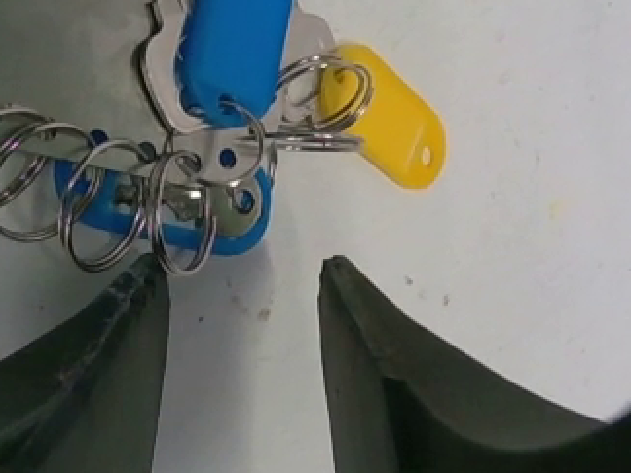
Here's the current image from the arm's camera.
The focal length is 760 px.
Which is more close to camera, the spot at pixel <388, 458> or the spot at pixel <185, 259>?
The spot at pixel <388, 458>
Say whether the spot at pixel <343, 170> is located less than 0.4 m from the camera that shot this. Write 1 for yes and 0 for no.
1
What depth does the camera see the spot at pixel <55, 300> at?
Roughly 0.138 m
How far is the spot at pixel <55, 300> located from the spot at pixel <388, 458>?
Roughly 0.081 m
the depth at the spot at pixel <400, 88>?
Roughly 0.187 m
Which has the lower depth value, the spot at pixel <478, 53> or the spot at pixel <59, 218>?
The spot at pixel <59, 218>
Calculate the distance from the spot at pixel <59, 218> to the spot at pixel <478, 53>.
Roughly 0.130 m
